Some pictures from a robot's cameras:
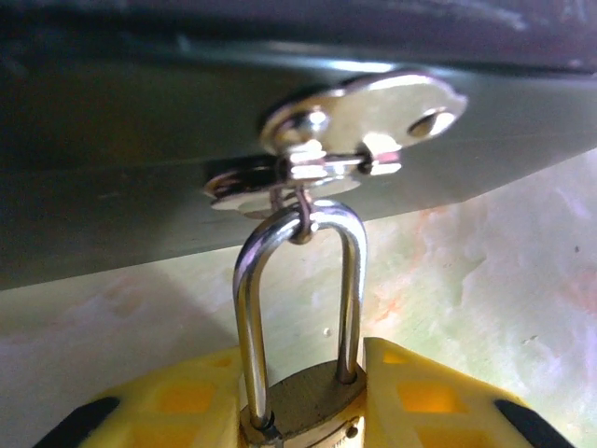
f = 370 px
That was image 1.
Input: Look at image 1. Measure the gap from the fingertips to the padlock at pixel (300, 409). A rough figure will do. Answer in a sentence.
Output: The separation between the fingertips and the padlock at pixel (300, 409) measures 0.02m.
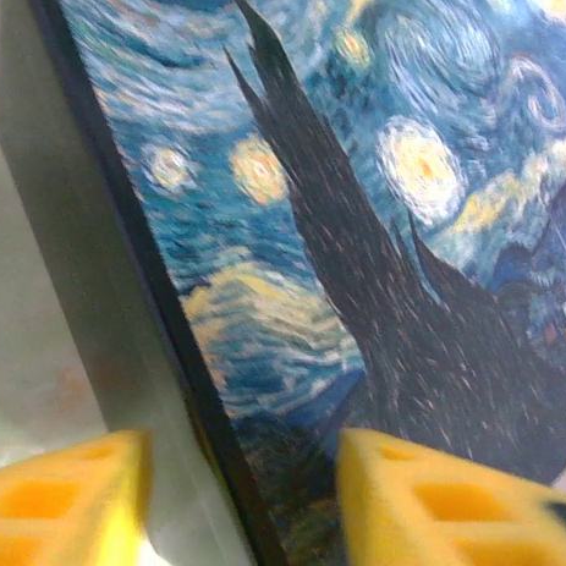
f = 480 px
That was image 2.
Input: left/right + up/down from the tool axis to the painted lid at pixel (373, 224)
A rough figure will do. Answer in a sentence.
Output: Relative to where the gripper currently aims, the painted lid at pixel (373, 224) lies 0.03m right and 0.03m up.
